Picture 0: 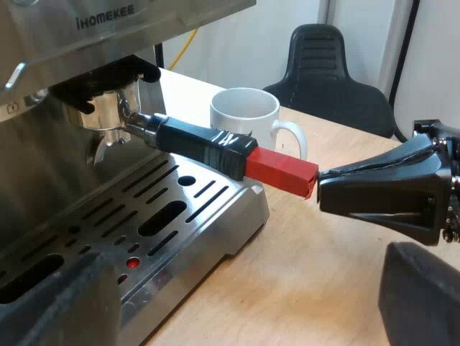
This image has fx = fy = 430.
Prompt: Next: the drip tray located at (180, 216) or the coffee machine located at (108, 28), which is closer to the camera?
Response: coffee machine

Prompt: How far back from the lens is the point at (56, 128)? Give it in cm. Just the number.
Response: 35.8

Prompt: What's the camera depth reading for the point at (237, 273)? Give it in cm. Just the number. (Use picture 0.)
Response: 41.7

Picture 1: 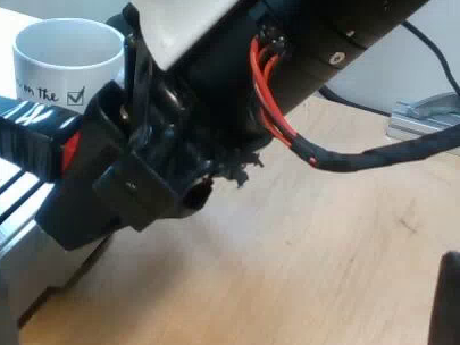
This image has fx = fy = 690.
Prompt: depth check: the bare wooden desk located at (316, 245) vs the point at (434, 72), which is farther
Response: point at (434, 72)

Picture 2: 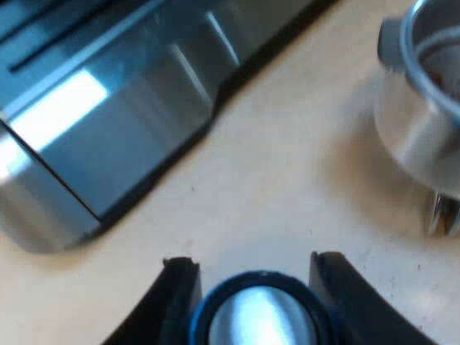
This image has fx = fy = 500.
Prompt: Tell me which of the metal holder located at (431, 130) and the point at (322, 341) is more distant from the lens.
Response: metal holder located at (431, 130)

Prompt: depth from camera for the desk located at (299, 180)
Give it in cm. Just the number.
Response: 19.0

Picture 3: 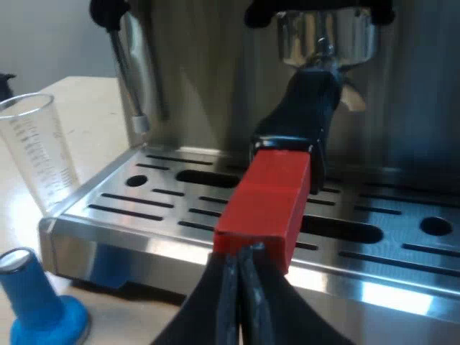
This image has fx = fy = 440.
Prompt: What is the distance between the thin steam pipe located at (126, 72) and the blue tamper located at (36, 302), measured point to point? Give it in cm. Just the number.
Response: 18.8

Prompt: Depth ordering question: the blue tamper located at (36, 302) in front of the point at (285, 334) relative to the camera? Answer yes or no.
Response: No

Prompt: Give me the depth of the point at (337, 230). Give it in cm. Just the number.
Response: 28.4

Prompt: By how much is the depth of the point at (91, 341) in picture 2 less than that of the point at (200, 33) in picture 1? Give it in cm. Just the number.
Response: 6.2

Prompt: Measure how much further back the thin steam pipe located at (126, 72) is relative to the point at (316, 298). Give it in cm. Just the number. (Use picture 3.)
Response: 11.7

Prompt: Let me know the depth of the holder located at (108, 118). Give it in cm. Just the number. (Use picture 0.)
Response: 31.0

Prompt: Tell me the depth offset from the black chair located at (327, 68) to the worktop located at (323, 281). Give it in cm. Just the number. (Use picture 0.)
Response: -77.1

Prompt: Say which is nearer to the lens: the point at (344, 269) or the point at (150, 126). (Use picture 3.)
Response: point at (344, 269)

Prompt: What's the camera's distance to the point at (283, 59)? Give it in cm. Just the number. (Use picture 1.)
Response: 22.9

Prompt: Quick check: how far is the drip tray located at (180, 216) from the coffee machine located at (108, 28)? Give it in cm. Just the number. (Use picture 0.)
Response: 19.9

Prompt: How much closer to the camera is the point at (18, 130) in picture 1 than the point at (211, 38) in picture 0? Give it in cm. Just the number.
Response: 122.6

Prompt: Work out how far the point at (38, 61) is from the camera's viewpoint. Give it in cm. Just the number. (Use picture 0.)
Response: 20.1

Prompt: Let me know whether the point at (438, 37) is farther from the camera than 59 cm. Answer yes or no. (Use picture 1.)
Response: Yes

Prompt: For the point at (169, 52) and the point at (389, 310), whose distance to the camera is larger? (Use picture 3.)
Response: point at (169, 52)

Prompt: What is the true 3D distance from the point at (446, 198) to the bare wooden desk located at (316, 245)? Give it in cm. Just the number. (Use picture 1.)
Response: 13.0

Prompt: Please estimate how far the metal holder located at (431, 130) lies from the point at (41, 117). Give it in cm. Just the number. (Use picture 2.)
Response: 10.9

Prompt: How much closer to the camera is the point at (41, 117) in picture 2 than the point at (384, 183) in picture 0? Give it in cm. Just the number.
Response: 11.2

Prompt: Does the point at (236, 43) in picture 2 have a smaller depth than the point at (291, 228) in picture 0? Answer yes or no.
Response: Yes

